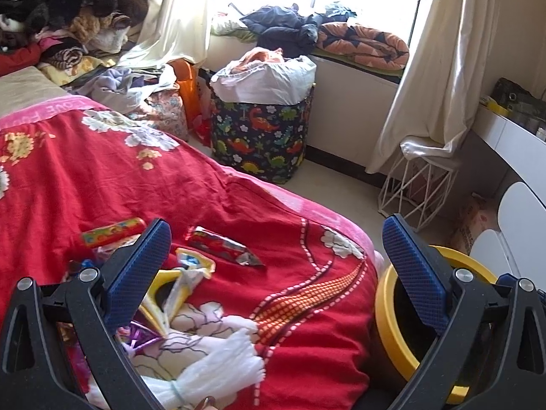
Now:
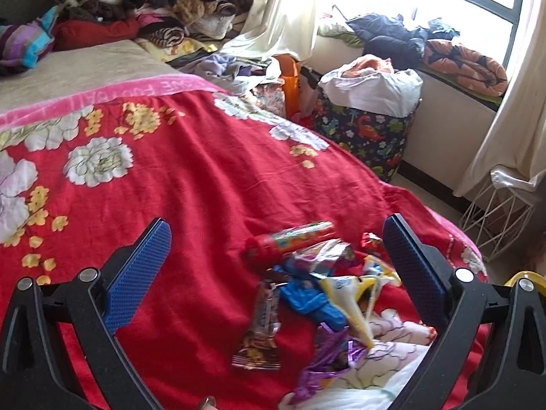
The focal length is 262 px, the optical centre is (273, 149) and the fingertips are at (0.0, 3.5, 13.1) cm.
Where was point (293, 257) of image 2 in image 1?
[97, 252]
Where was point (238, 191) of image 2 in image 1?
[81, 199]
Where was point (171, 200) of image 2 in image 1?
[27, 213]
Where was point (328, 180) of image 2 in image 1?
[163, 179]
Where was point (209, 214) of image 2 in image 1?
[49, 220]
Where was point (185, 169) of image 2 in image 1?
[42, 185]
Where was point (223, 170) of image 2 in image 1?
[74, 182]
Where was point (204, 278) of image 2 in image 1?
[35, 272]
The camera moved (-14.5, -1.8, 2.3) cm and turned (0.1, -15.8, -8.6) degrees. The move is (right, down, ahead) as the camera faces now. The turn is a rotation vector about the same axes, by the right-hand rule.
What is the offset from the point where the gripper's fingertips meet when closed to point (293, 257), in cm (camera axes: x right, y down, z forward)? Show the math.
Match in image 1: (97, 252)
Lens distortion: too large to triangulate
Estimated depth ~ 22.0 cm
Right of the camera ~ 1.8 cm
Down from the camera ~ 9.7 cm
From the fingertips = (right, down, depth) - fingertips = (1.8, 9.7, 22.0) - (0.0, 3.5, 13.1) = (1.8, 6.2, 8.9) cm
Between the fingers? no
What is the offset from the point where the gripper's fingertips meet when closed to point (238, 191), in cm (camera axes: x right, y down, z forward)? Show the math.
Match in image 1: (81, 199)
Lens distortion: too large to triangulate
Estimated depth ~ 33.0 cm
Right of the camera = (x - centre x) * depth / focal length = (238 - 273) * 33.0 / 262 = -4.4 cm
Down from the camera = (y - centre y) * depth / focal length = (191 - 149) * 33.0 / 262 = 5.3 cm
From the fingertips = (right, down, depth) - fingertips = (-4.4, 5.3, 33.0) - (0.0, 3.5, 13.1) = (-4.4, 1.8, 19.9) cm
Between the fingers? no
